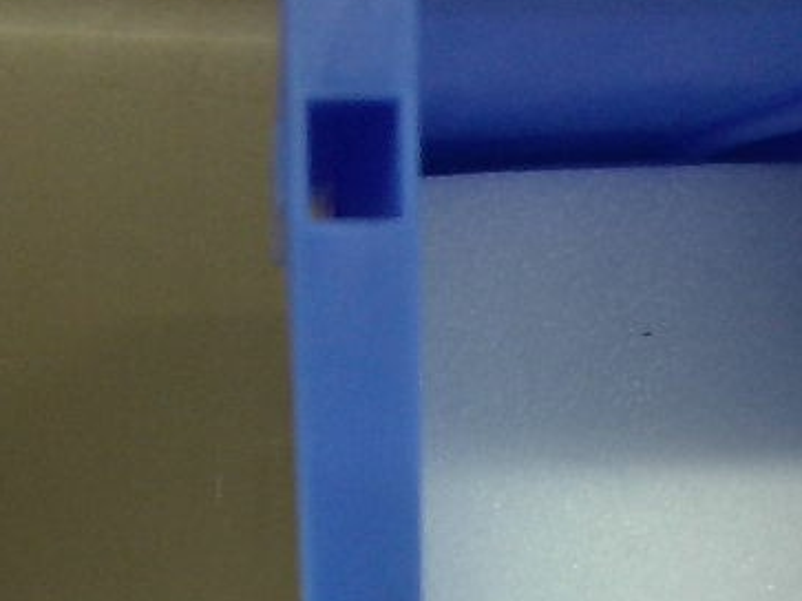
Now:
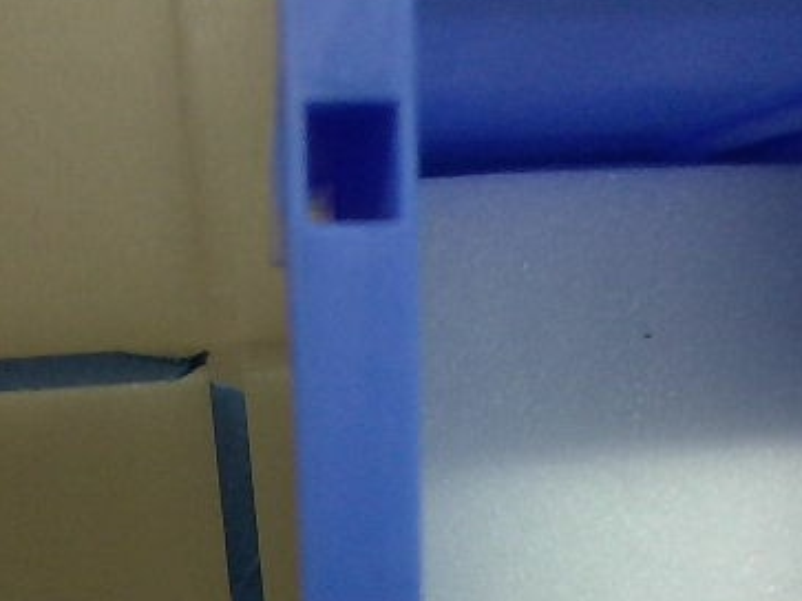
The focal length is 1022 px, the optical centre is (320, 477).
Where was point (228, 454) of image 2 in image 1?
out of view
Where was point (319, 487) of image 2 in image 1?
moved
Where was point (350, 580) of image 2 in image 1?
moved
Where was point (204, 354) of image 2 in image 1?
out of view
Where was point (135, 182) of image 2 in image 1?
out of view
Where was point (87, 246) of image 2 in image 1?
out of view
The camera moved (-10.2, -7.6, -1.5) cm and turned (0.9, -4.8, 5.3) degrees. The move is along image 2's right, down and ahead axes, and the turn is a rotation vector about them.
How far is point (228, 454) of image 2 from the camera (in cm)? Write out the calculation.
Same point in image 1: out of view, so can't triangulate
Depth by eye ~ 30.5 cm
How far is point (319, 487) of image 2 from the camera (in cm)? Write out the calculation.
Same point in image 1: it moved, so can't triangulate
Depth by eye ~ 8.5 cm
